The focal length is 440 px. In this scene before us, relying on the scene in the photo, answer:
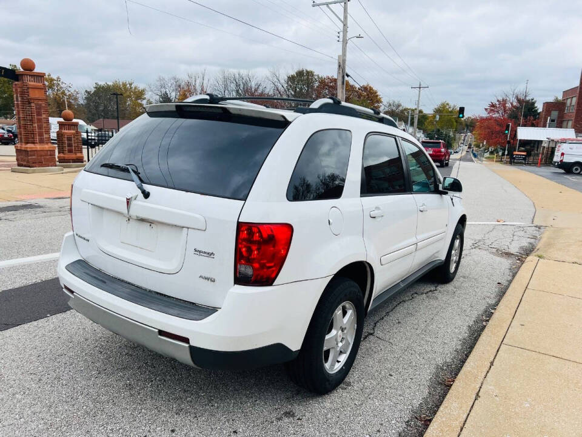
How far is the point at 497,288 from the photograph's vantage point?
5.28 m

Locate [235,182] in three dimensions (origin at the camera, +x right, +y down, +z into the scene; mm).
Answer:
(-298, -191, 2357)

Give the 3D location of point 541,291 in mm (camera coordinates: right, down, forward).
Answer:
(2817, 816, 4938)

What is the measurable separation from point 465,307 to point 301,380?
2.62 metres

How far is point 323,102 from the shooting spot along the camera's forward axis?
9.73 ft

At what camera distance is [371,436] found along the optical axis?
2500 millimetres

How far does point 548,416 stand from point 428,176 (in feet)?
7.79

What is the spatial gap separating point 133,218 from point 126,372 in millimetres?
1152

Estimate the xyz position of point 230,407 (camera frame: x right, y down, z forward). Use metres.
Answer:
(-0.37, 1.15, 2.67)

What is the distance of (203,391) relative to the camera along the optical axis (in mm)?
2816

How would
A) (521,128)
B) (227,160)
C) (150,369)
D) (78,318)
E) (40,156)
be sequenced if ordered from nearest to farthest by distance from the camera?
(227,160), (150,369), (78,318), (40,156), (521,128)

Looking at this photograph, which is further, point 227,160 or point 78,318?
point 78,318

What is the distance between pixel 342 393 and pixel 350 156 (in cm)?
159

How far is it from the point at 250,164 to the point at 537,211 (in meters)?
11.6

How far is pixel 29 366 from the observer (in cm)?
299

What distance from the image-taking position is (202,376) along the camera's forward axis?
298cm

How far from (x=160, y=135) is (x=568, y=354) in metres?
3.51

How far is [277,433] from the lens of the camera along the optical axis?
2469 millimetres

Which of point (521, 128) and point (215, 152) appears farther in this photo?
point (521, 128)

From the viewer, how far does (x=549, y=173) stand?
32.6 m

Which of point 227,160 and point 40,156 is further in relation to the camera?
point 40,156

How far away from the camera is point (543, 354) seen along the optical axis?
3447 millimetres

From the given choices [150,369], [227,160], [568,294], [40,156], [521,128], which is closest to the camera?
[227,160]
